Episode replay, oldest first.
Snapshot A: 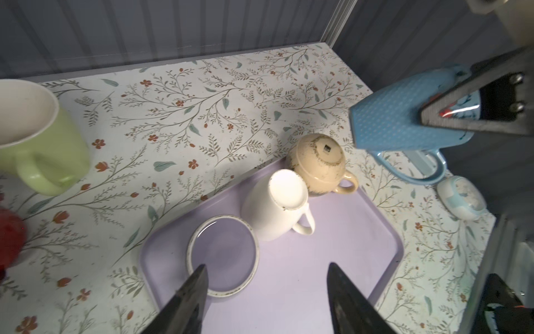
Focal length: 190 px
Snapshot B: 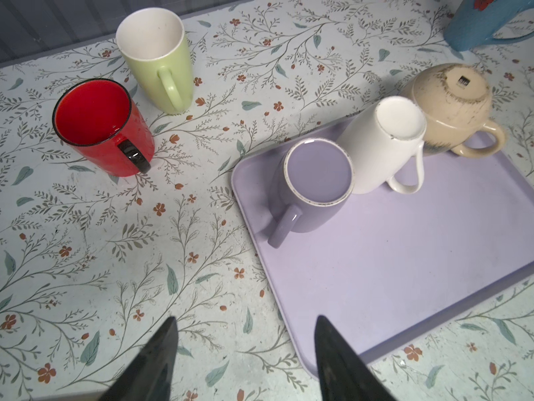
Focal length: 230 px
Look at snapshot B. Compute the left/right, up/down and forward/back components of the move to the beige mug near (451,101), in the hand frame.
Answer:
Move the gripper 0.240 metres right, 0.068 metres up and 0.214 metres forward.
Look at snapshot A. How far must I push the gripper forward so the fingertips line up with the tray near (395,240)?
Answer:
About 0.202 metres, forward only.
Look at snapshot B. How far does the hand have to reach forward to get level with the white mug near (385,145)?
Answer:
Around 0.168 metres to go.
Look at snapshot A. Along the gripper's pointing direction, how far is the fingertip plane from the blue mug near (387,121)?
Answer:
The blue mug near (387,121) is 0.139 metres ahead.
